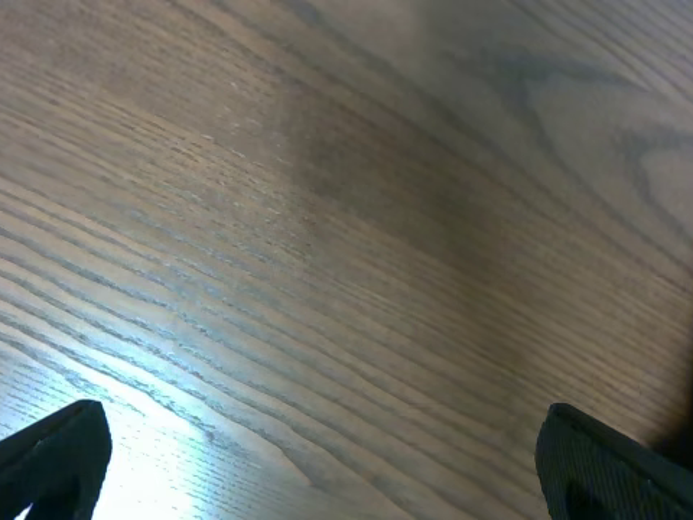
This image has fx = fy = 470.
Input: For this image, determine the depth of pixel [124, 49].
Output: 234 mm
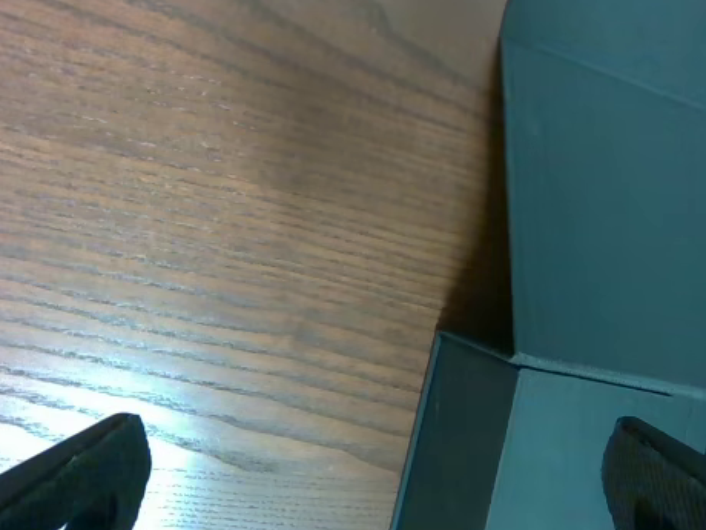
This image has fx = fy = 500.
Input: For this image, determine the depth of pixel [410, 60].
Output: 261 mm
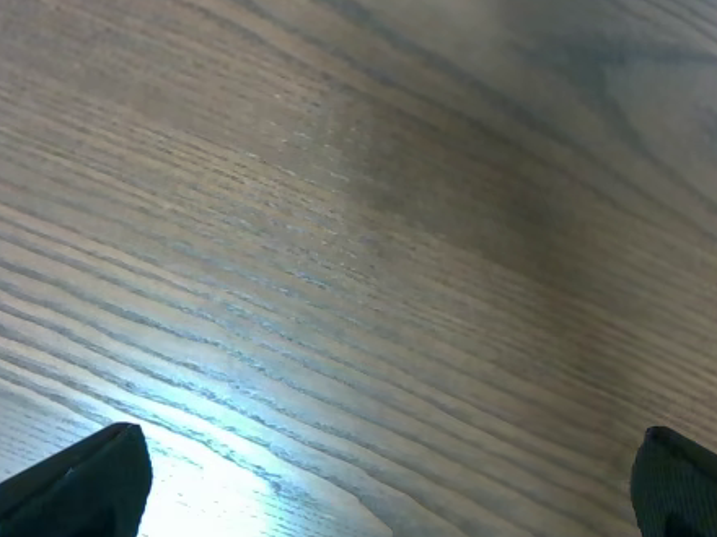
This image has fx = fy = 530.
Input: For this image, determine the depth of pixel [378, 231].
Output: 256 mm
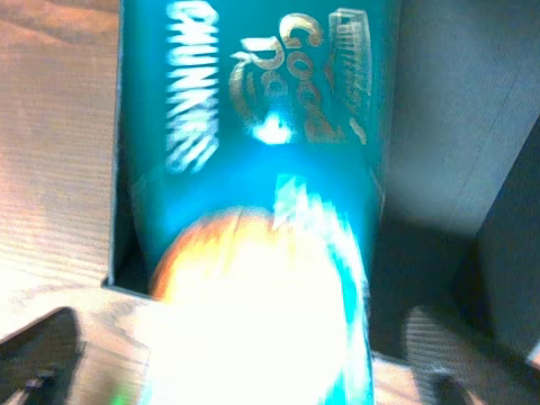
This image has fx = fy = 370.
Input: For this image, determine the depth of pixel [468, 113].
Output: 204 mm
